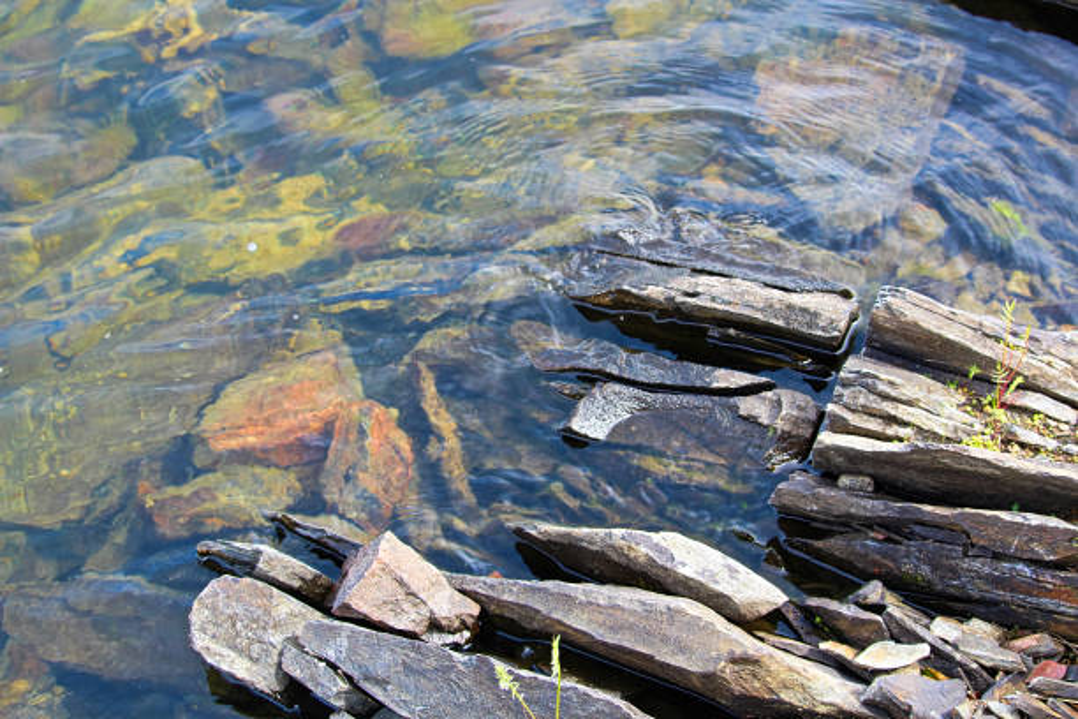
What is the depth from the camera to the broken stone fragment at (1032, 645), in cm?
403.7
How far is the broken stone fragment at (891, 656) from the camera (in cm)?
390.8
